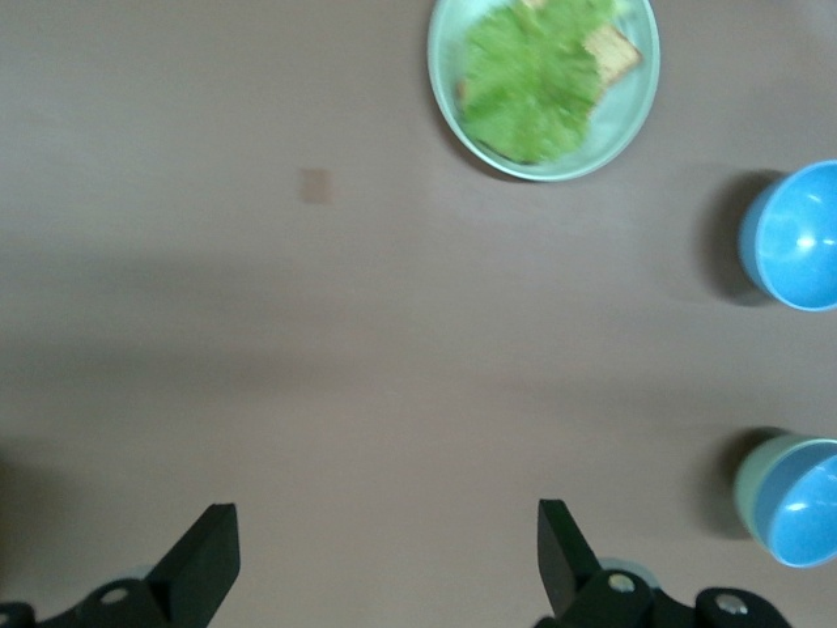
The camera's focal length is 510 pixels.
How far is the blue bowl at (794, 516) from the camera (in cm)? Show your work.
Physical size ≈ 11.4 cm
Edges: (795, 450), (795, 567)
Size in the image = 567 - 450 = 117 px
Depth = focal length · physical size / size in the image = 510 · 11.4 / 117 = 49.7 cm
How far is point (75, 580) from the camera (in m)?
0.481
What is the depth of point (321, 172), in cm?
43.9
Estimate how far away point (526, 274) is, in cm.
47.9
